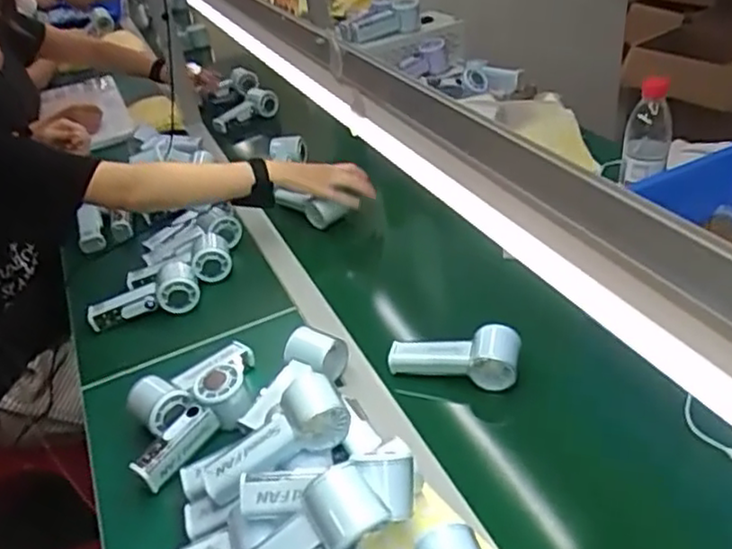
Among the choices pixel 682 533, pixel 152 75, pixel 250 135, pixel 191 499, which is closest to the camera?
pixel 191 499

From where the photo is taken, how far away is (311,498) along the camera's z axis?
562mm

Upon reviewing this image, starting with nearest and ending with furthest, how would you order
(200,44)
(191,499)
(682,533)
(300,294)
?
1. (191,499)
2. (682,533)
3. (300,294)
4. (200,44)

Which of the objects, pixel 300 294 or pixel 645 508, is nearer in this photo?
pixel 645 508

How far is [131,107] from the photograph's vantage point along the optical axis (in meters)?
1.703

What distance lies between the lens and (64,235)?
1.141 meters

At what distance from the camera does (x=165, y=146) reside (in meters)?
1.319

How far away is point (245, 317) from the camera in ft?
3.151

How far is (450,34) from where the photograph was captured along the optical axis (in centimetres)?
139.0

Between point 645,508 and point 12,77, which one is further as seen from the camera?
point 12,77

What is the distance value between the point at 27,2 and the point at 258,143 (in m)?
1.300

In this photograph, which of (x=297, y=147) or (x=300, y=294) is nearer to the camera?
(x=300, y=294)

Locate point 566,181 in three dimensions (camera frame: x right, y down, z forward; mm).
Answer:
(85, -40, 292)

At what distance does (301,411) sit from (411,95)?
352 millimetres

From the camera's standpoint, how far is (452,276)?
1636 mm

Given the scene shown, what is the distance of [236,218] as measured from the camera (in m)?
1.117

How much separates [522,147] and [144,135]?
117.6 centimetres

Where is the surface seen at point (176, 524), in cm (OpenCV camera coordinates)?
(-19.5, 25.7, 72.0)

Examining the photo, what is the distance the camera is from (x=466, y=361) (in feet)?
2.611

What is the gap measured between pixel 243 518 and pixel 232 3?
555 mm

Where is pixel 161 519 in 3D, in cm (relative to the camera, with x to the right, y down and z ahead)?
(-21.3, 25.5, 72.8)

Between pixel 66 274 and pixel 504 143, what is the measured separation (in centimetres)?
96.5

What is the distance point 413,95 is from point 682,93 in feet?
8.521
